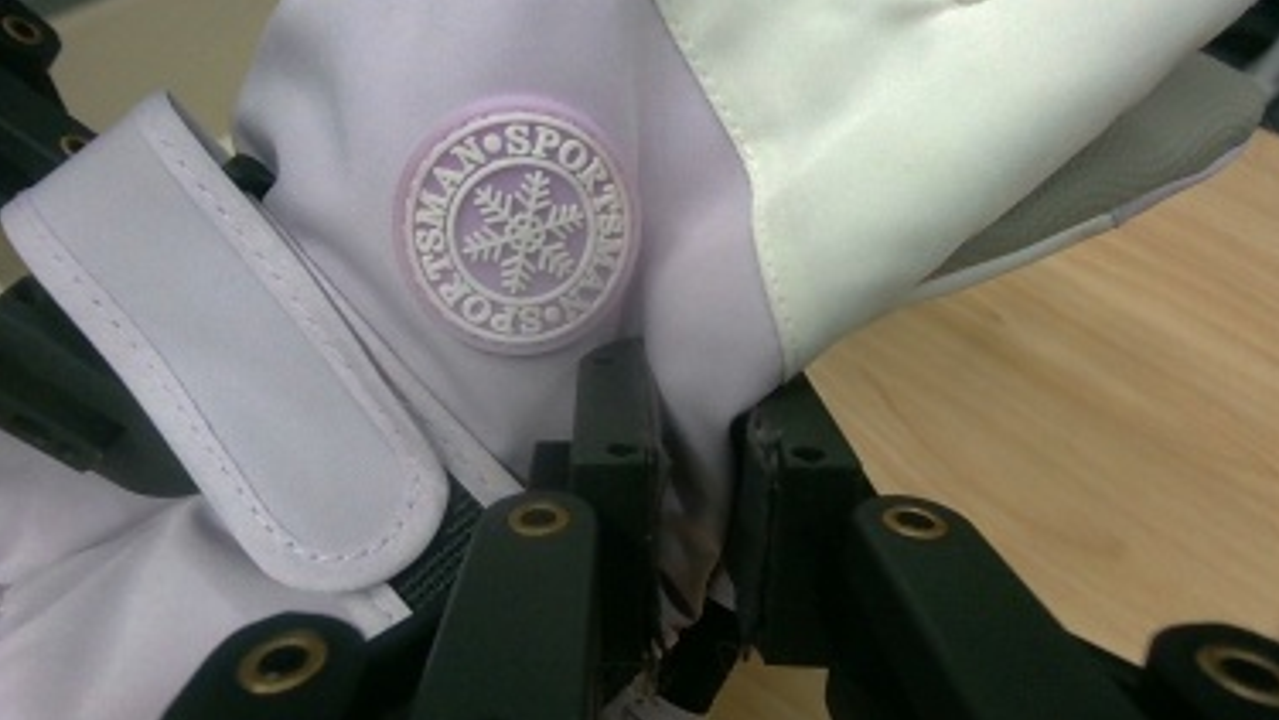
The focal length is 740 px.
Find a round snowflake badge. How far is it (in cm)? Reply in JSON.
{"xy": [516, 216], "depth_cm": 8.0}
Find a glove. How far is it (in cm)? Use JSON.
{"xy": [687, 158], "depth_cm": 8.0}
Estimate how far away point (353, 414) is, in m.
0.079
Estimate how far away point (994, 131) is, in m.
0.076
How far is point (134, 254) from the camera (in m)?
0.082
